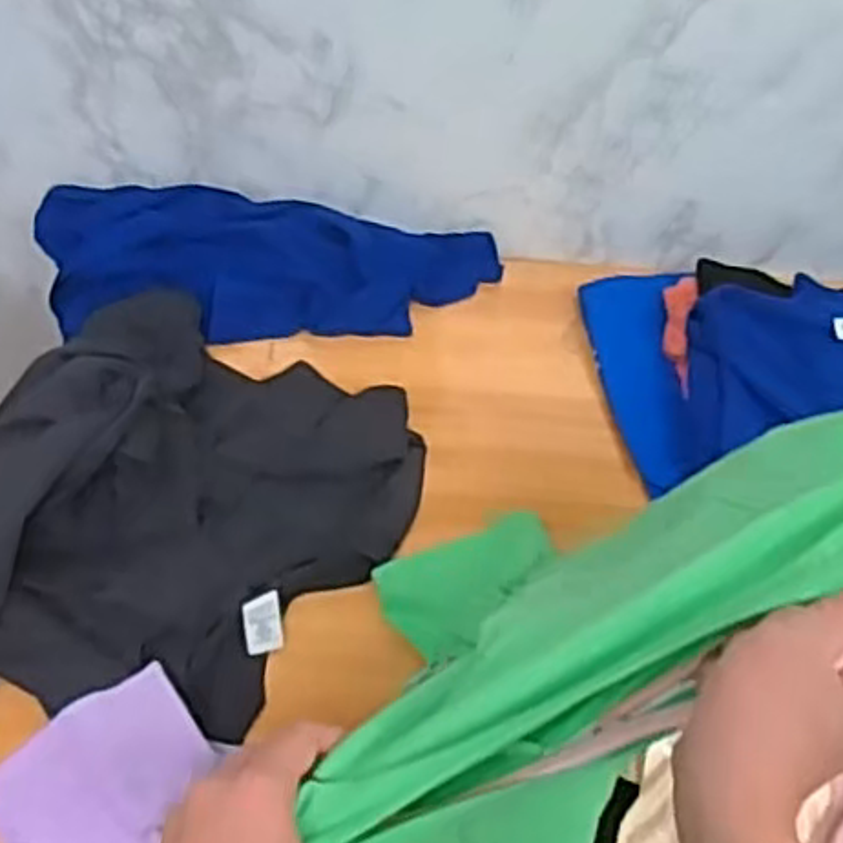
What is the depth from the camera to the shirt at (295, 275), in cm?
94.2
